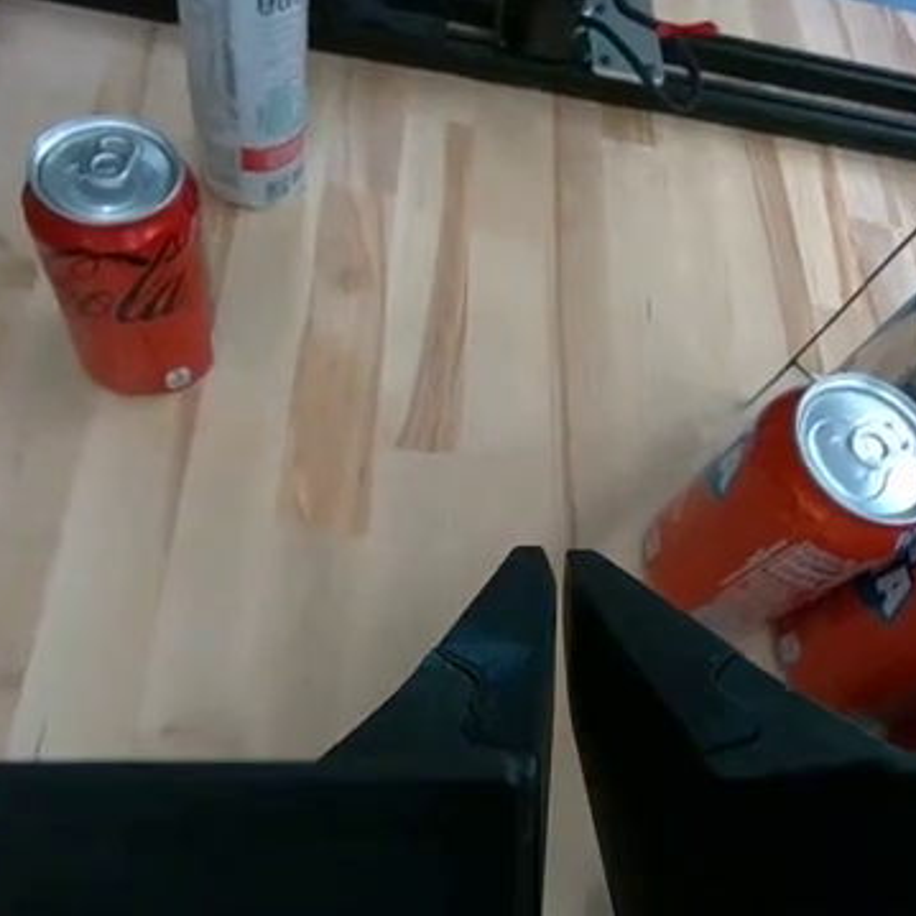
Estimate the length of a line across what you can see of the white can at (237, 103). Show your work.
Physical span ≈ 5.4 cm
Endpoints: (192, 103), (304, 103)
Apparent span = 304 − 192 = 112 px
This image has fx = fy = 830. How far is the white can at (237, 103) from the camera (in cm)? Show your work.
Distance = focal length × physical span / apparent span = 830 × 5.4 / 112 = 40.0 cm
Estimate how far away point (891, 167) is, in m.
0.606
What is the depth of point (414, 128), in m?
0.520
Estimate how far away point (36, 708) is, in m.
0.330
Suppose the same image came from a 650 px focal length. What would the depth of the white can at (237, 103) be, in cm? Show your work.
Distance = focal length × physical span / apparent span = 650 × 5.4 / 112 = 31.3 cm
